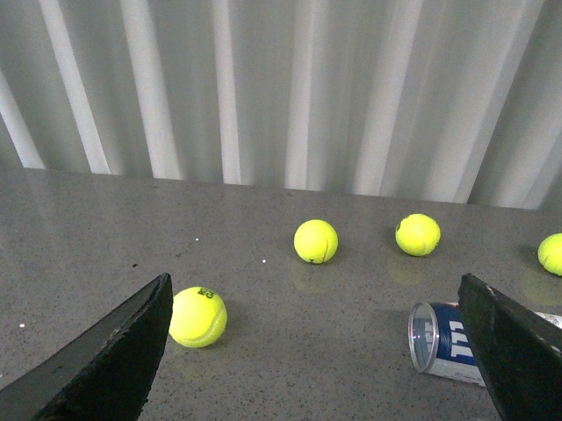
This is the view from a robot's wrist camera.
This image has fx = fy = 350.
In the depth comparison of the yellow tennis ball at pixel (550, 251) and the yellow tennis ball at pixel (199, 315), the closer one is the yellow tennis ball at pixel (199, 315).
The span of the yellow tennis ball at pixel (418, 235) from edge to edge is 6.5 cm.
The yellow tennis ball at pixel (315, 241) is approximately 6.5 cm in width.
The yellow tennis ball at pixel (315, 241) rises 6.1 cm from the work surface.
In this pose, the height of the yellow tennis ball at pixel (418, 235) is 6.2 cm.
